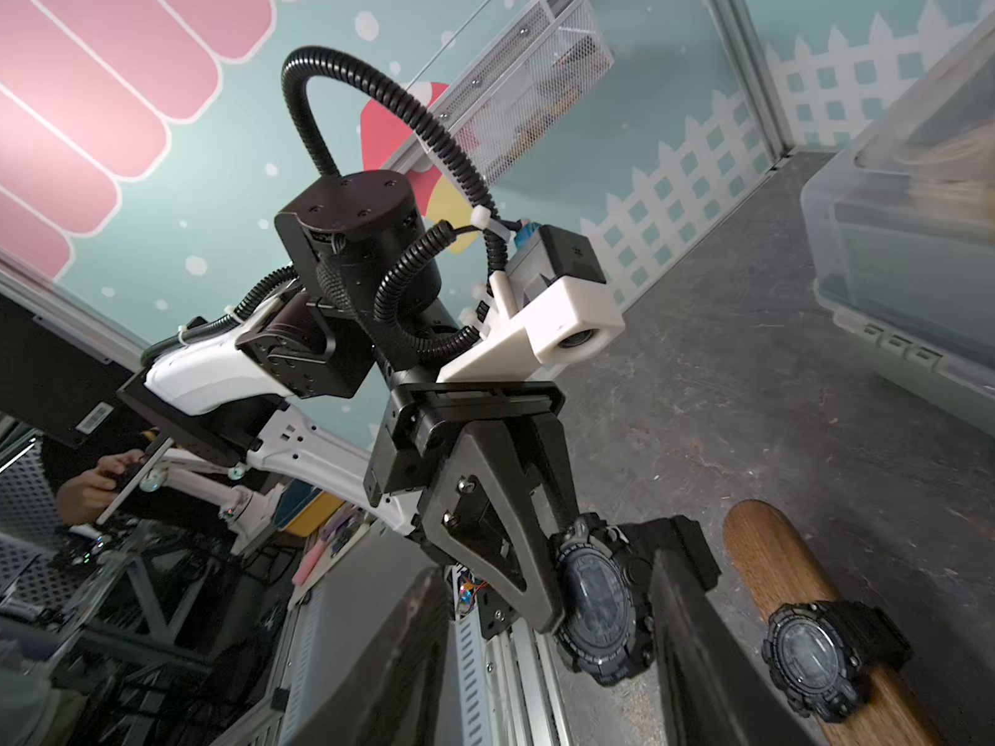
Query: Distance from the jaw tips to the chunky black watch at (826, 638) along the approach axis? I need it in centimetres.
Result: 9.0 cm
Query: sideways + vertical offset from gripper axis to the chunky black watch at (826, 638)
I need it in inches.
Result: right: 6.5 in; down: 6.2 in
